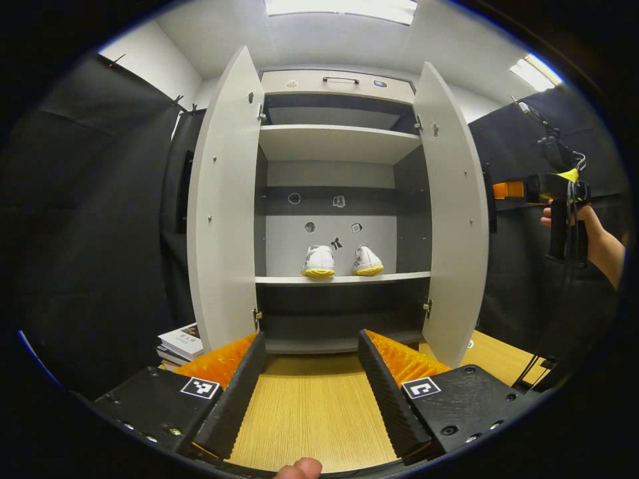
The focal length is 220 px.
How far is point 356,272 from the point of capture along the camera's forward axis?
0.475 m

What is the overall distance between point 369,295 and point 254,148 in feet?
2.043

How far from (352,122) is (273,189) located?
1.326 feet

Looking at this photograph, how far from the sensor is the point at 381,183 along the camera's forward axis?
0.713m

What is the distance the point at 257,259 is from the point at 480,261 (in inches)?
19.86

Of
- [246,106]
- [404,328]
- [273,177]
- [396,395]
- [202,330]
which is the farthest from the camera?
[273,177]

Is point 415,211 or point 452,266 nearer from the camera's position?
point 452,266

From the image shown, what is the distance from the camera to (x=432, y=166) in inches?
18.12

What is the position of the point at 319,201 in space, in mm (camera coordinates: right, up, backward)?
(-1, 146, -702)

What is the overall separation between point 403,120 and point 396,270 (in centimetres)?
60.2

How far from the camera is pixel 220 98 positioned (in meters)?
0.222

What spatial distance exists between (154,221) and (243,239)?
27.56 inches

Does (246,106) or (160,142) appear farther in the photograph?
(160,142)

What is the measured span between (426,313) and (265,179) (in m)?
0.648

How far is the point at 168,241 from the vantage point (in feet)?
2.671

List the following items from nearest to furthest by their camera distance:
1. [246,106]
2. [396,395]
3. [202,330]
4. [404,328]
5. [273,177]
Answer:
1. [396,395]
2. [202,330]
3. [246,106]
4. [404,328]
5. [273,177]

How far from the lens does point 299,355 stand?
58.1 cm

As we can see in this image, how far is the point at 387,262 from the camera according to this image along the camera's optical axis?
28.41 inches

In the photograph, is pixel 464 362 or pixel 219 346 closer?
pixel 219 346

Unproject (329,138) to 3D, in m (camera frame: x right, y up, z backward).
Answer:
(0.028, 0.326, -0.544)

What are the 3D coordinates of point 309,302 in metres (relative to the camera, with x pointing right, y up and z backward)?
(-0.032, -0.241, -0.690)

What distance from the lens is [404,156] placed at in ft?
2.050

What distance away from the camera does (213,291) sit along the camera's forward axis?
0.250m
